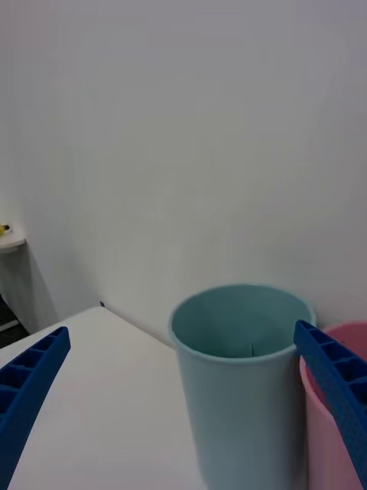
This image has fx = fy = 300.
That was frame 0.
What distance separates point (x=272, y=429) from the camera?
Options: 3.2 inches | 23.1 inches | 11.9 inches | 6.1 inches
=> 11.9 inches
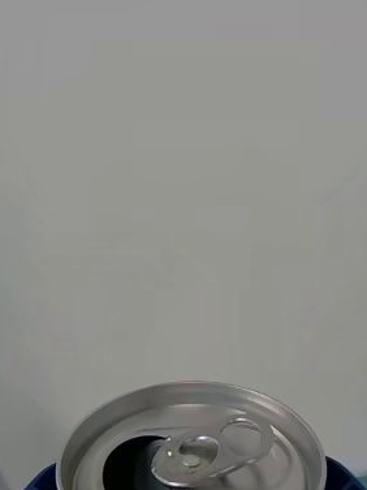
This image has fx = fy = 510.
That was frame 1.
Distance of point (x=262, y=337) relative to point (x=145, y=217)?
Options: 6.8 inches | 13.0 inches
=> 6.8 inches
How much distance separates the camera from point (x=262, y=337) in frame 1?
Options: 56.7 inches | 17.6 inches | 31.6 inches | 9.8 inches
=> 17.6 inches
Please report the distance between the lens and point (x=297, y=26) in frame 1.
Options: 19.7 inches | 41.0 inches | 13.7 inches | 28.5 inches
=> 13.7 inches
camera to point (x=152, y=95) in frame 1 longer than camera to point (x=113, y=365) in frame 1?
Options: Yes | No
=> No
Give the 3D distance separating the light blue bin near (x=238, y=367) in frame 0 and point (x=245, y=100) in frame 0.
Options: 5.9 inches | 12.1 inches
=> 12.1 inches
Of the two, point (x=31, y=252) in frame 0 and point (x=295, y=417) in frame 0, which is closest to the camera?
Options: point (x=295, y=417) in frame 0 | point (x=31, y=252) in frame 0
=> point (x=295, y=417) in frame 0
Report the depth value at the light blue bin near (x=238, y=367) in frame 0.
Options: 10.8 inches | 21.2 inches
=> 10.8 inches
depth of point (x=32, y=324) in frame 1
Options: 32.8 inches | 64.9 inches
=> 32.8 inches
